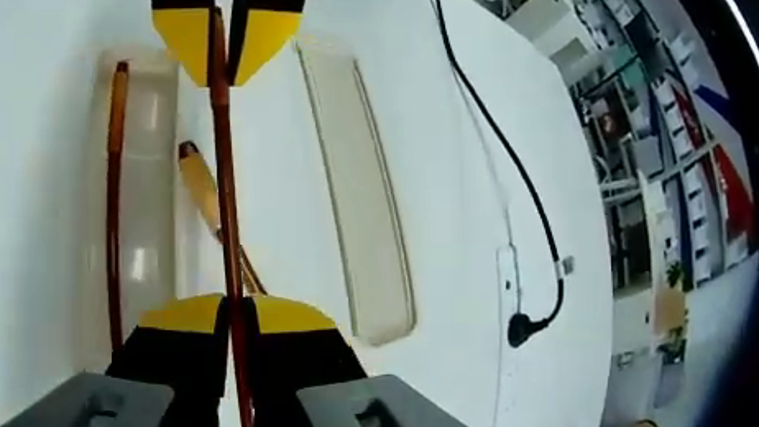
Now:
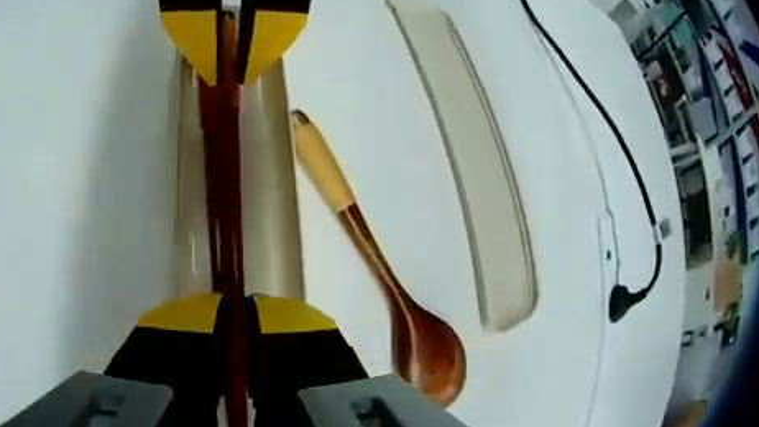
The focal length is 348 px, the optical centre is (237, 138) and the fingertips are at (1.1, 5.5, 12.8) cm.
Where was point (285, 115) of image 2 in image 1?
[172, 145]
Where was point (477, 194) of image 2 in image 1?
[354, 226]
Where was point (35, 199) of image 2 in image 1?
out of view
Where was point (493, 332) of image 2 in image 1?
[365, 347]
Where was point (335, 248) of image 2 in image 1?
[210, 262]
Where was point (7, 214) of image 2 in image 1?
out of view
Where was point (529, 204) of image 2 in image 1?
[412, 237]
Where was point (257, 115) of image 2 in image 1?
[155, 140]
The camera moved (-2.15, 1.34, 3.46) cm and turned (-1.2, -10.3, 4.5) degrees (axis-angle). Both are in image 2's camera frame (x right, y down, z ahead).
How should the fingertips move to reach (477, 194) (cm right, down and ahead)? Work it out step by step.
Match in image 1: (354, 226)
Lens distortion: too large to triangulate
Depth ≈ 17.3 cm
Right of the camera ≈ 14.5 cm
Down from the camera ≈ 3.4 cm
From the fingertips = (right, down, depth) - fingertips = (14.5, 3.4, 17.3) - (1.1, 5.5, 12.8) = (13.4, -2.1, 4.5) cm
Between the fingers? no
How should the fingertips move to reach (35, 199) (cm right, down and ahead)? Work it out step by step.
Match in image 1: out of view, so can't triangulate
Depth ≈ 14.6 cm
Right of the camera ≈ -9.8 cm
Down from the camera ≈ 2.9 cm
From the fingertips = (right, down, depth) - fingertips = (-9.8, 2.9, 14.6) - (1.1, 5.5, 12.8) = (-10.9, -2.6, 1.8) cm
Between the fingers? no
